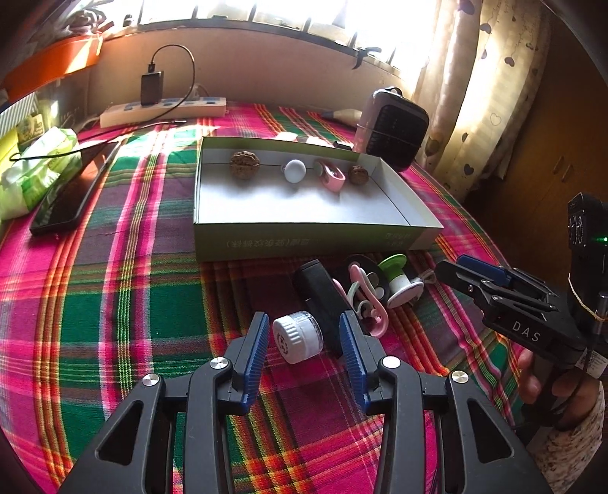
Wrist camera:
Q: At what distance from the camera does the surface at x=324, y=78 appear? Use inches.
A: 19.1 in
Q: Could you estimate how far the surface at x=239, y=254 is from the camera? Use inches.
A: 6.2 in
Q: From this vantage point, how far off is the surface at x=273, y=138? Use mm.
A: 332 mm
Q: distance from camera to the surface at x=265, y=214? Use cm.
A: 20.5 cm
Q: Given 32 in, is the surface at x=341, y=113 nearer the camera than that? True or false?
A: True
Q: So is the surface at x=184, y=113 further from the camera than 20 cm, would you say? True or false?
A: True
